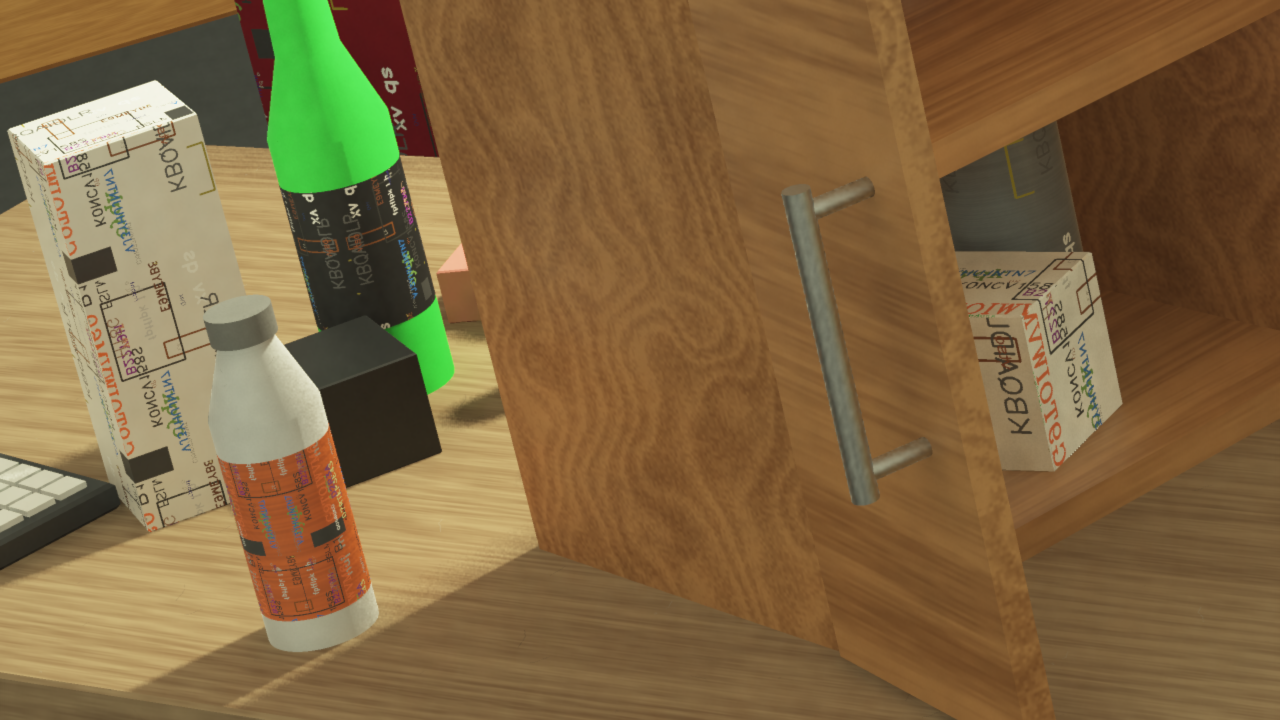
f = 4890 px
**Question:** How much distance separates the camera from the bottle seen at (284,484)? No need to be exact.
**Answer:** It's 2.1 meters away.

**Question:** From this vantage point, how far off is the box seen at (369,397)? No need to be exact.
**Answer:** 2.3 meters, roughly.

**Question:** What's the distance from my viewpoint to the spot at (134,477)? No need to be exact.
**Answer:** Its depth is about 2.3 meters.

